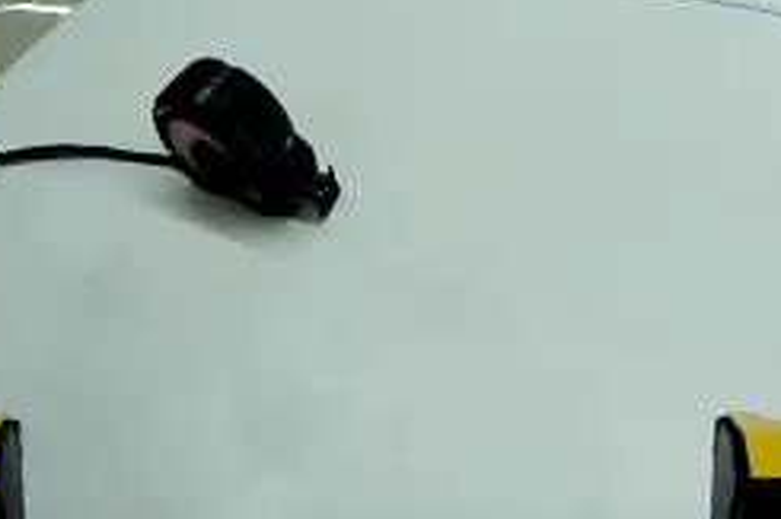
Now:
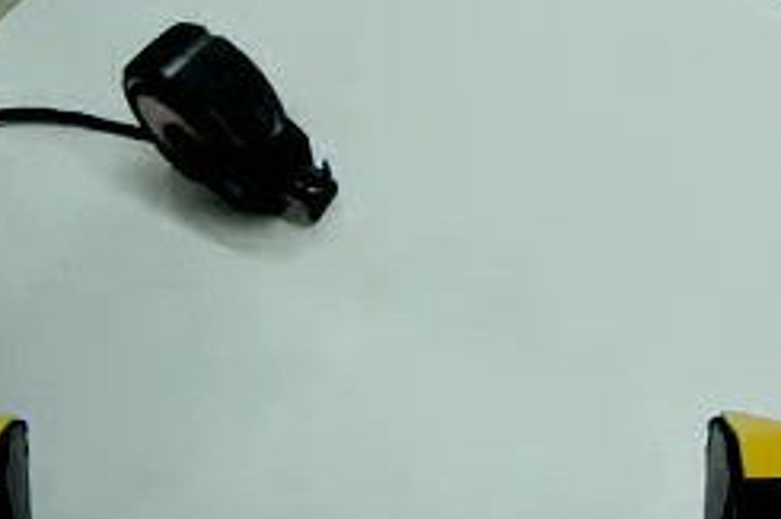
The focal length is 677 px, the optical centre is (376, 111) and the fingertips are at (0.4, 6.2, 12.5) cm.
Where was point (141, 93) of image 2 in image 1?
[172, 118]
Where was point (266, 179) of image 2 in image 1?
[281, 186]
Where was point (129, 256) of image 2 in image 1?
[156, 269]
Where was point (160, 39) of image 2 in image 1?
[185, 73]
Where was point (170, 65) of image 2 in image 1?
[199, 93]
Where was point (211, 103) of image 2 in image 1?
[236, 122]
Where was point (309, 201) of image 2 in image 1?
[318, 202]
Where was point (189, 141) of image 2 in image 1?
[215, 155]
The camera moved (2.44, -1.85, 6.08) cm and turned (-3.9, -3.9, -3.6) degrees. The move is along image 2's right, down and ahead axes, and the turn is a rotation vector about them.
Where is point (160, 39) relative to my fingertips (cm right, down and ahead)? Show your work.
Same point in image 1: (185, 73)
Lens distortion: small
With the camera's turn undone = (185, 73) rotated by (3.9, 3.9, 3.6) degrees = (237, 17)
Parallax in x = 237 - 160 = 77 px
Pixels from centre = 237 - 376 = -139 px
Depth = (focal length * move right - pixels from centre * move ahead) / parallax = (677 * 2.44 - (-139) * 6.08) / 77 = (1651.88 - (-845.12)) / 77 = 2497 / 77 = 32.4 cm
Right of the camera: about -10.8 cm
Down from the camera: about -3.6 cm
Offset = (right, down, depth) - fingertips = (-10.8, -3.6, 32.4) - (0.4, 6.2, 12.5) = (-11.2, -9.8, 19.9) cm
Would closing now pinch that exact spot? no
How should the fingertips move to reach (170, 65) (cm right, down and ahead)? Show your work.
Same point in image 1: (199, 93)
Lens distortion: small
With the camera's turn undone = (199, 93) rotated by (3.9, 3.9, 3.6) degrees = (250, 38)
Parallax in x = 250 - 170 = 80 px
Pixels from centre = 250 - 376 = -126 px
Depth = (focal length * move right - pixels from centre * move ahead) / parallax = (677 * 2.44 - (-126) * 6.08) / 80 = (1651.88 - (-766.08)) / 80 = 2417.96 / 80 = 30.2 cm
Right of the camera: about -9.5 cm
Down from the camera: about -2.1 cm
Offset = (right, down, depth) - fingertips = (-9.5, -2.1, 30.2) - (0.4, 6.2, 12.5) = (-9.9, -8.3, 17.7) cm
Would closing now pinch that exact spot? no
